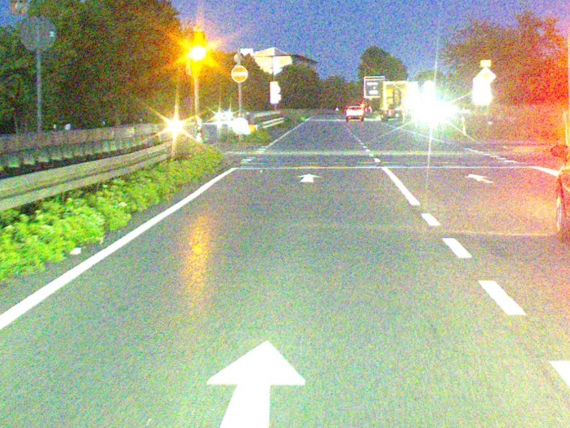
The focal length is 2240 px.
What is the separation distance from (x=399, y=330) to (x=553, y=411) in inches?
157

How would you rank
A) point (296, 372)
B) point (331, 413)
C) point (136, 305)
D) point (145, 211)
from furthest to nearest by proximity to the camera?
point (145, 211), point (136, 305), point (296, 372), point (331, 413)

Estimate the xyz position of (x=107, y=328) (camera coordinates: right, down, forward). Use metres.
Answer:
(-1.18, 0.75, 14.90)

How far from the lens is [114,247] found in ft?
76.0

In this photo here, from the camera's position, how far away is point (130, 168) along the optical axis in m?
32.9

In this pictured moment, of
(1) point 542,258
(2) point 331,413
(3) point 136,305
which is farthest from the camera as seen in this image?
(1) point 542,258

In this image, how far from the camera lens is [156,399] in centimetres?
1141

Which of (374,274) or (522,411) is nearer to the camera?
(522,411)

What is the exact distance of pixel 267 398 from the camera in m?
11.5

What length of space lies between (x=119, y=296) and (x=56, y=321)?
185cm

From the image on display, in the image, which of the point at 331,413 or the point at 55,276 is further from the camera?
the point at 55,276

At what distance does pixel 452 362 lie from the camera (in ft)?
43.2

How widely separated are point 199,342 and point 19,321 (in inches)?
72.4

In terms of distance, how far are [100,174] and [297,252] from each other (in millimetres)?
7383

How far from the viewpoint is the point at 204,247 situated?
23.1 meters

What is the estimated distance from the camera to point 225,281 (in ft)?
61.6

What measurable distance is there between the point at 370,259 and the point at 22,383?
958 centimetres

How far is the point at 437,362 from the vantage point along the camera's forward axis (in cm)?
1310

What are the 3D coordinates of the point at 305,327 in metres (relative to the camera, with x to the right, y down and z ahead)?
(0.14, 0.75, 15.05)

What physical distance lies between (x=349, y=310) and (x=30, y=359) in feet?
11.7

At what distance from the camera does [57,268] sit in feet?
65.4

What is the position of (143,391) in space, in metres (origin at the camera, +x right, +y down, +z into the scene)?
(-0.74, 0.92, 11.81)

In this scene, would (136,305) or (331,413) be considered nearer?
(331,413)
